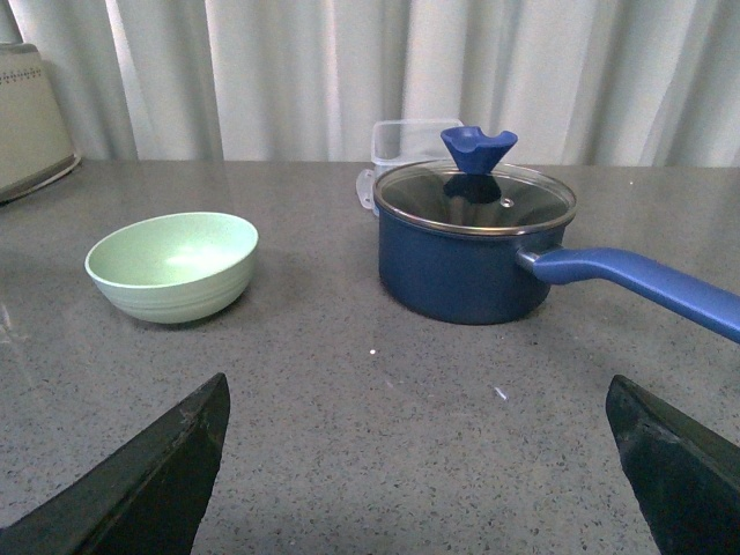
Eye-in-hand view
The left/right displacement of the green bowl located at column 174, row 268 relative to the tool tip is 195 millimeters to the left.
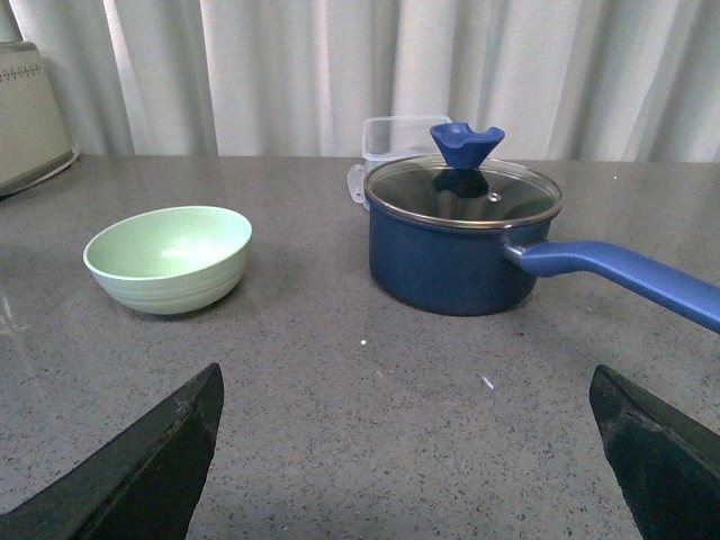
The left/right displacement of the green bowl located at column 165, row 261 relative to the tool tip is 197 millimeters to the left.
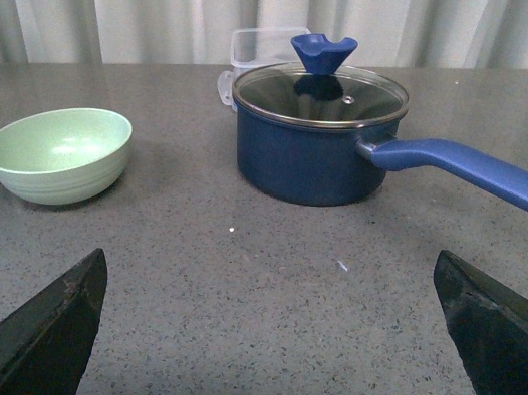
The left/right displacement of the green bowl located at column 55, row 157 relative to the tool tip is 197 millimeters to the left.
